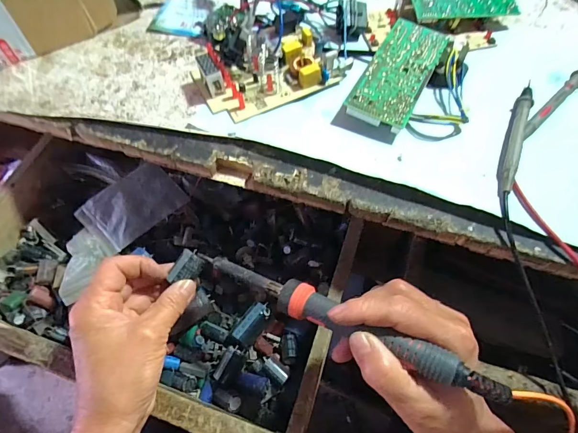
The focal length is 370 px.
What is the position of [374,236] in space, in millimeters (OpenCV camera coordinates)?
(111, 26, 480)

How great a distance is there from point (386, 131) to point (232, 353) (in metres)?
0.245

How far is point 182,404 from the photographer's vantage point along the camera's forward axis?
29.2 centimetres

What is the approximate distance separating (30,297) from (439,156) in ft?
1.366

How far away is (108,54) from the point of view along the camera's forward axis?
387 mm

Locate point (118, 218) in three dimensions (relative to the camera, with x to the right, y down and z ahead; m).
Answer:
(-0.182, 0.002, 0.396)

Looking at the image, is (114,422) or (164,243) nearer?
(114,422)

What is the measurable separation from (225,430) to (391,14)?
0.433 metres

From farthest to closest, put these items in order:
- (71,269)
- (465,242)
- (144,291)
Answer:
(71,269)
(144,291)
(465,242)

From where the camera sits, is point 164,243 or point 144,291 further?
point 164,243

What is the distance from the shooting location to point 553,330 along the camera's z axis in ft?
1.292

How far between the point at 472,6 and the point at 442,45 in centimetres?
6.4

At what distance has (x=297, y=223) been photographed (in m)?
0.455

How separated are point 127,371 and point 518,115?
1.187 ft

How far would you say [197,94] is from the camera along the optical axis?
35.1 centimetres

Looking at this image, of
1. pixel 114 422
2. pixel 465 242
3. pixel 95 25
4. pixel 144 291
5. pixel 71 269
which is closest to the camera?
pixel 114 422

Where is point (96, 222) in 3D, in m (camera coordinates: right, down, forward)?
(-0.205, 0.007, 0.395)

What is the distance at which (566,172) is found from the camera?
33.2 centimetres

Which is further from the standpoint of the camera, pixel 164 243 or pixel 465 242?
pixel 164 243

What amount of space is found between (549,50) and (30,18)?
51.0cm

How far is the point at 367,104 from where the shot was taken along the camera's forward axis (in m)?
0.312

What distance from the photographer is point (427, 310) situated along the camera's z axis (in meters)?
0.238

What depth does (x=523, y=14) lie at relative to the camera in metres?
0.394
